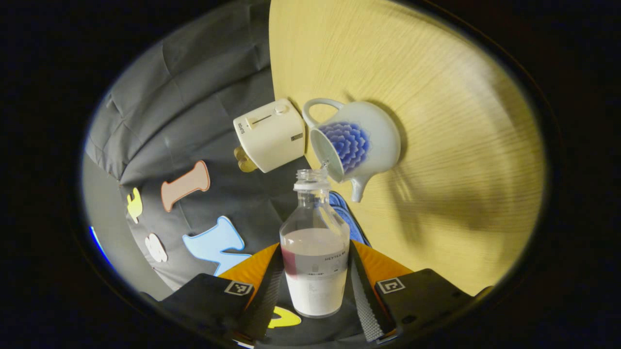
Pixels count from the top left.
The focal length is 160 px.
[INFO] 3D dist the spot at pixel (228, 157) to the spot at pixel (249, 133): 12.3 inches
[INFO] sensor-to-spot at pixel (323, 252) distance: 3.8 inches
[INFO] depth to the spot at pixel (296, 100): 12.6 inches
[INFO] distant one of the spot at pixel (197, 161), the spot at pixel (249, 133): the spot at pixel (197, 161)
[INFO] camera depth of the spot at pixel (216, 182): 20.6 inches
